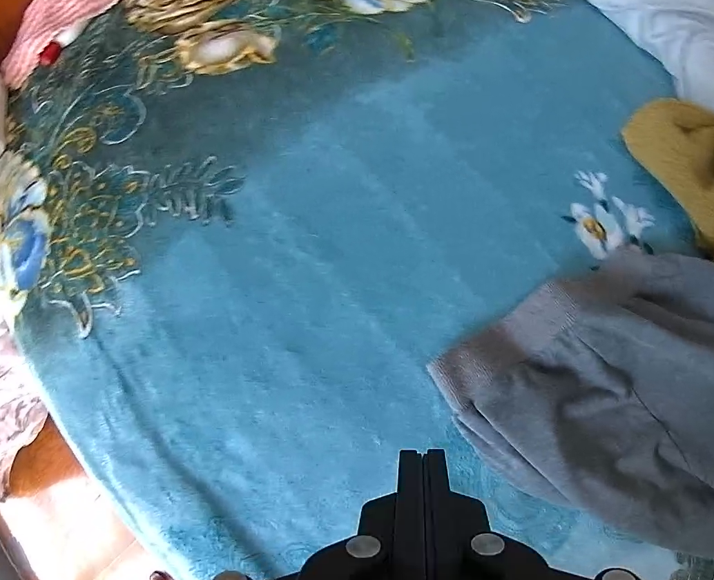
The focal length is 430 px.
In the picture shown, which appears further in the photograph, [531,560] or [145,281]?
[145,281]

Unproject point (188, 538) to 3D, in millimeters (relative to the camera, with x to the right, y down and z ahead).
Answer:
(-145, 193, 282)

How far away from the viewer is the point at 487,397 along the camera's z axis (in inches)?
11.17

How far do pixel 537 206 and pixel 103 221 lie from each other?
38.6 centimetres

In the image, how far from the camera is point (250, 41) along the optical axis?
0.377 metres

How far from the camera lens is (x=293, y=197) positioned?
0.337m

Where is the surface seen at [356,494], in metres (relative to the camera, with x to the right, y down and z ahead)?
(-0.003, 0.150, 0.288)

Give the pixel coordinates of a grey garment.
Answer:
(657, 389)

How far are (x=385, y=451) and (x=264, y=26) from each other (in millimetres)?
426

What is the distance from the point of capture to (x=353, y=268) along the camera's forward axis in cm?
32.2

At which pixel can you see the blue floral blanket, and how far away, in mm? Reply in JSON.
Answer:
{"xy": [313, 264], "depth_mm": 324}

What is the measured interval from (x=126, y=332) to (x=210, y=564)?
202 mm

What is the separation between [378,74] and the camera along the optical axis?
0.361 metres

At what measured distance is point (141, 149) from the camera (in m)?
0.359

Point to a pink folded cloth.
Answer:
(64, 17)

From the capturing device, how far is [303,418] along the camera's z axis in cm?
30.1

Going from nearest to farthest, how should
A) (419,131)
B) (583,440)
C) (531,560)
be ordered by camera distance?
(531,560), (583,440), (419,131)

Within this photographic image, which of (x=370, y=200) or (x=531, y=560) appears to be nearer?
(x=531, y=560)

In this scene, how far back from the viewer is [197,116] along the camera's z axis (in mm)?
362

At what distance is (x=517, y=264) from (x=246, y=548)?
311mm
